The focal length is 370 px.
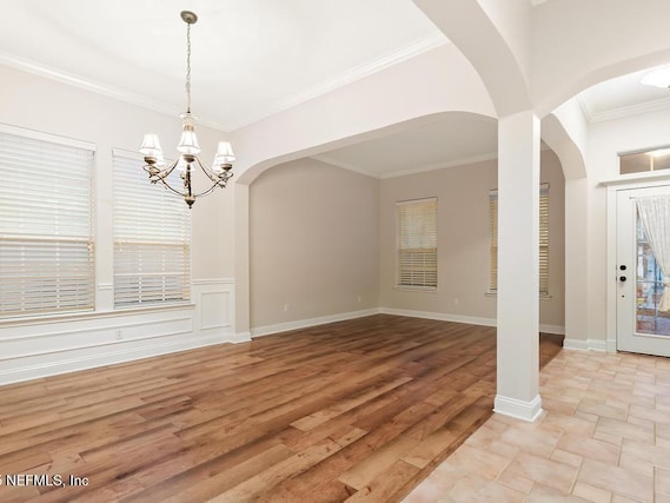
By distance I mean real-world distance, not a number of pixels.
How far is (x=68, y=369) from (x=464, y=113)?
481cm

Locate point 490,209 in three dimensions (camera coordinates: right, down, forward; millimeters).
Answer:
(2834, -773, 6694)

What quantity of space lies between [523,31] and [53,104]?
455 cm

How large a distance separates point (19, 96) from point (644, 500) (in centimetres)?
588

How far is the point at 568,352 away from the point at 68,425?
5.46m

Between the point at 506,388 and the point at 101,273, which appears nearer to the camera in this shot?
the point at 506,388

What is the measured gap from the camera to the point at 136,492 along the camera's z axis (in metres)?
1.92

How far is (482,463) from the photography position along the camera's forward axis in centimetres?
222

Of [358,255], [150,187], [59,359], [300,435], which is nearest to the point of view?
[300,435]

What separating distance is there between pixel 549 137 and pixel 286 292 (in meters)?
4.41

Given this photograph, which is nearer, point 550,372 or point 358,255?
point 550,372

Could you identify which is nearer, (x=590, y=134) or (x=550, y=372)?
(x=550, y=372)

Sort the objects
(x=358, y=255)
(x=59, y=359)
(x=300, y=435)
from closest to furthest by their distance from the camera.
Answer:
(x=300, y=435) → (x=59, y=359) → (x=358, y=255)

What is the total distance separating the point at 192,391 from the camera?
3.42 metres

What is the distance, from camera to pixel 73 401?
3180 mm

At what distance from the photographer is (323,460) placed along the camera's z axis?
7.37 ft

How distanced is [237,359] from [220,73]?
10.7 ft

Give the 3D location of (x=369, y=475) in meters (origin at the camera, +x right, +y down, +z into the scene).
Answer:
(0.19, 1.27, 2.09)

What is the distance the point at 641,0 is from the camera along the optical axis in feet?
7.66

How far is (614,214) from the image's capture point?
4.80 m

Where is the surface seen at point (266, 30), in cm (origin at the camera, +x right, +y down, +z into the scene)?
(-58, -189, 312)

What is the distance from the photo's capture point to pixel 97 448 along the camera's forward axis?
2.39m

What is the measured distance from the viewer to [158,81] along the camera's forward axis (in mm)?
4068
